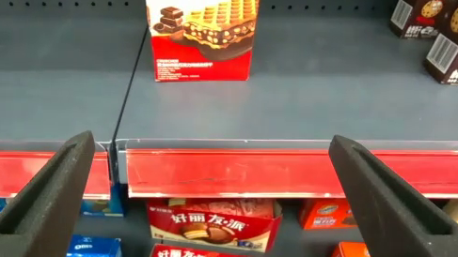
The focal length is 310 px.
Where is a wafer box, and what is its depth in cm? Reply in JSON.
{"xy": [203, 30], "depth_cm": 29.7}
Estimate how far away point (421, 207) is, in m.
0.084
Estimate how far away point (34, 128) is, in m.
0.272
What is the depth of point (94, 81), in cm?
33.4
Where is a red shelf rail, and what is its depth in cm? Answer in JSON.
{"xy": [221, 171], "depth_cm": 26.4}
